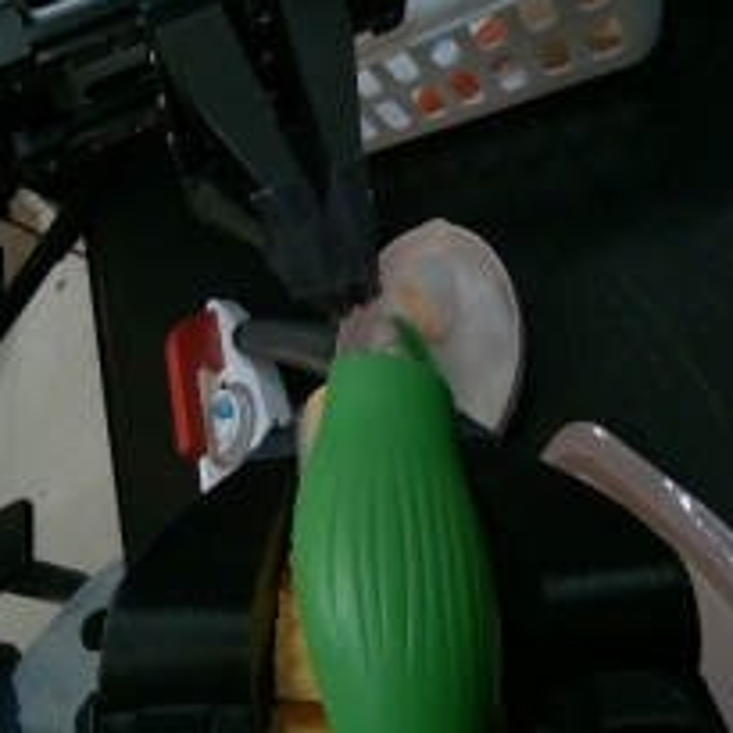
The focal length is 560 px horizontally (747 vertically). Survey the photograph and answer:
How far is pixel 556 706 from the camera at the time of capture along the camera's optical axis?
0.08 m

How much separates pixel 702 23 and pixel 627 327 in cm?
13.2

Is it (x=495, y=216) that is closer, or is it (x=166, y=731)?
(x=166, y=731)

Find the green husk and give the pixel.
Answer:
[398, 588]

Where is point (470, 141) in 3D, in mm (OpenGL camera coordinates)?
(68, 111, -372)

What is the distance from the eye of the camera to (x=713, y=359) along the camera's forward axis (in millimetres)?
272

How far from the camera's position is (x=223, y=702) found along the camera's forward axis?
0.230 ft

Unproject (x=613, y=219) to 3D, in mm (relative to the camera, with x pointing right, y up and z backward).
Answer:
(134, 60, -312)

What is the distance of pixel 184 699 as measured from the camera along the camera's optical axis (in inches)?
2.75

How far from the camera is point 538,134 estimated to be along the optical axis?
1.142 ft

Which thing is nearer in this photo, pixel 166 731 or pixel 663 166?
pixel 166 731

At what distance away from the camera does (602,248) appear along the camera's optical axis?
1.023ft

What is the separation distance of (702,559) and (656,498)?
0.03m

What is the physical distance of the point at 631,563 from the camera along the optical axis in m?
0.08

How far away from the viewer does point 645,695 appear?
0.07 meters

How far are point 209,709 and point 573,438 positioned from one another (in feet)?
0.81
